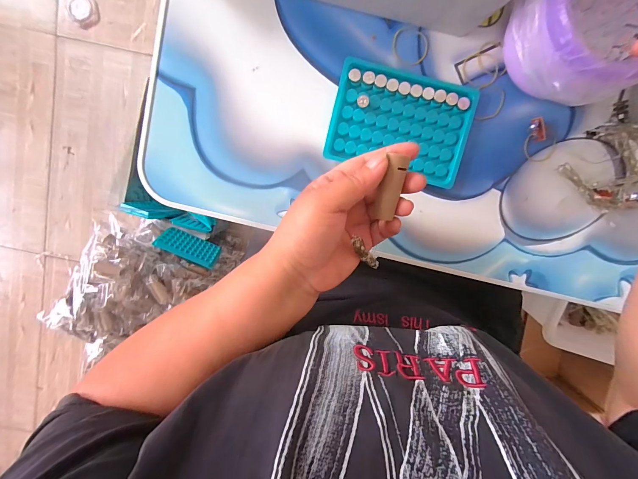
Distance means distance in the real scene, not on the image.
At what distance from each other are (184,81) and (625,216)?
1.494ft

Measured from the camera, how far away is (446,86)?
275 mm

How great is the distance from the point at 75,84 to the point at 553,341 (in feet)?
3.997

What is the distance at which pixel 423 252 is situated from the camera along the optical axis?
11.80 inches

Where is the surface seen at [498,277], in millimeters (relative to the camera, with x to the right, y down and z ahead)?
(188, 40, 301)

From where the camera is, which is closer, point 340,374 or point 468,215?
point 340,374

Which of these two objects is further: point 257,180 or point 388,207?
point 257,180

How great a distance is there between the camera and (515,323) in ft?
1.199

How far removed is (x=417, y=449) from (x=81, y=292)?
64.7 centimetres

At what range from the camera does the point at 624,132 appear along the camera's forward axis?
0.266 meters

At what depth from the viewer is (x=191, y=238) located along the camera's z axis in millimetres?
684

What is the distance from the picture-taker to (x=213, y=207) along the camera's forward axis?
0.969 feet

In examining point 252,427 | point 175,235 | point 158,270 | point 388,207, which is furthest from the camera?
point 175,235

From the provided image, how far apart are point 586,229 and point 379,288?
220mm

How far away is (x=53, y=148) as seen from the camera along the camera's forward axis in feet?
2.656

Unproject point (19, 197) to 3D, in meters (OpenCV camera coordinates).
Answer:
(-0.872, -0.123, 0.835)

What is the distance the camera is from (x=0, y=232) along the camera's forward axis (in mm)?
864

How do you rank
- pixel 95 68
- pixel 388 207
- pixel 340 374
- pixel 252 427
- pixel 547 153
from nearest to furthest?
pixel 252 427, pixel 340 374, pixel 388 207, pixel 547 153, pixel 95 68

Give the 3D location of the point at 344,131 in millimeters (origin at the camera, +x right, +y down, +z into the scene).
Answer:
(25, -106, 281)

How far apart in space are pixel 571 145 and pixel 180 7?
1.317 ft

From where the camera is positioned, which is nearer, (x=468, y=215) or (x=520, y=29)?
(x=520, y=29)

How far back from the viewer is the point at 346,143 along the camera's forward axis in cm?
28.3

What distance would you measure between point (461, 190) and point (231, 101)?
0.245m
